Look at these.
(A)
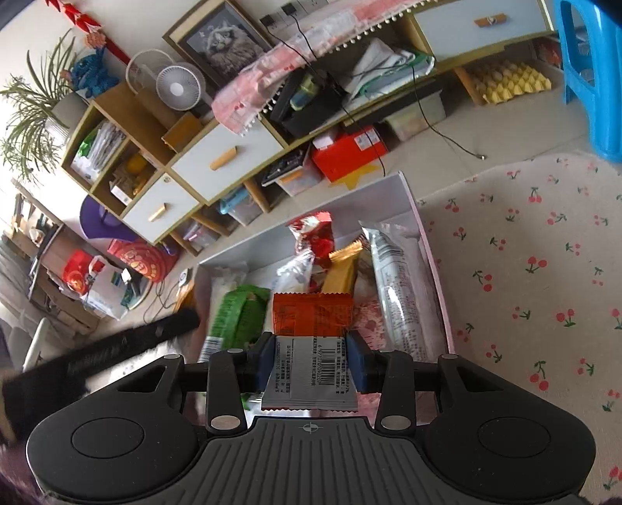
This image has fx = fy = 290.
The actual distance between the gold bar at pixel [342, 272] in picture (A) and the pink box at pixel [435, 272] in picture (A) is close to 0.070m.
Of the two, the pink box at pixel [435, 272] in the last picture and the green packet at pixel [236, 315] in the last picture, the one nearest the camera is the pink box.
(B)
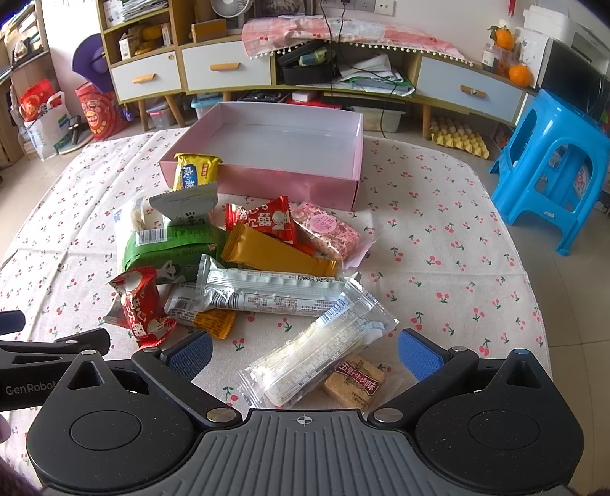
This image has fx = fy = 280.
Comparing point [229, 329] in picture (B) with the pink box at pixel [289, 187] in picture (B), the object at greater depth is the pink box at pixel [289, 187] in picture (B).
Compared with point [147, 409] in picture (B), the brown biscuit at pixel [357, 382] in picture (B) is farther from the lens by 0.140m.
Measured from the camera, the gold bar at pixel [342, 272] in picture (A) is 0.206m away.
